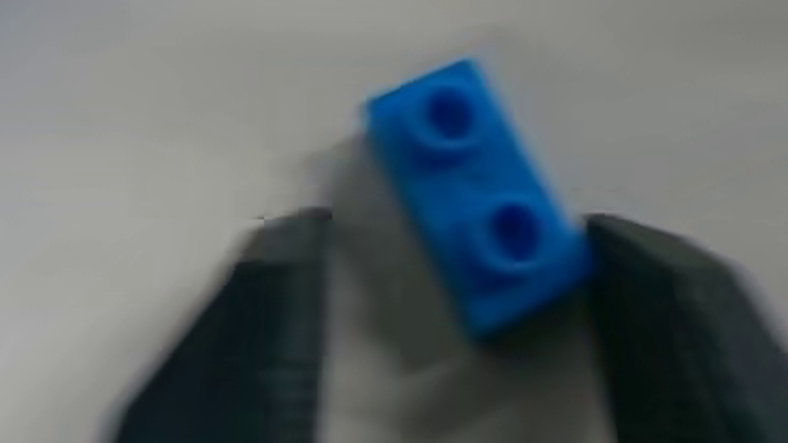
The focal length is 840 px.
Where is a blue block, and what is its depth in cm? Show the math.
Position in the image: (507, 250)
Opposite edges: (420, 79), (538, 306)
Span in pixels = sqrt((538 - 420)^2 + (306 - 79)^2) = 256 px
True span ≈ 3.1 cm
Depth = focal length * true span / span in pixels = 840 * 3.1 / 256 = 10.2 cm
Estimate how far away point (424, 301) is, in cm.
10.6
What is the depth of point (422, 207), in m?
0.099
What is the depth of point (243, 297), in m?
0.088
